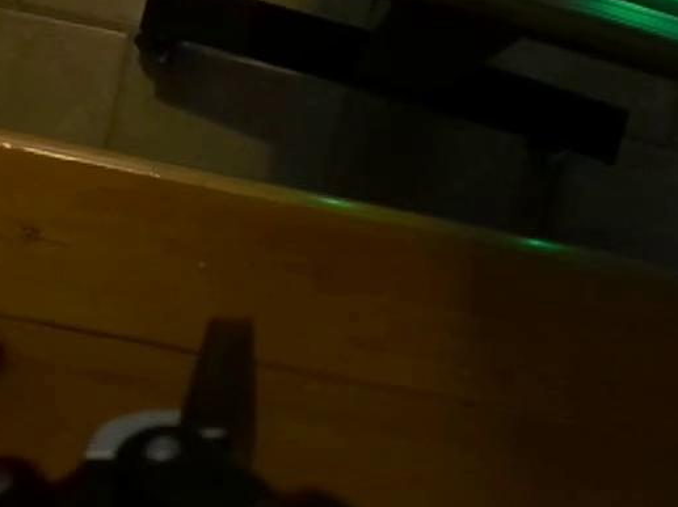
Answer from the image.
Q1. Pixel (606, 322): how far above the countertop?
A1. 0.0cm

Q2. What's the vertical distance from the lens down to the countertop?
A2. 46.8cm

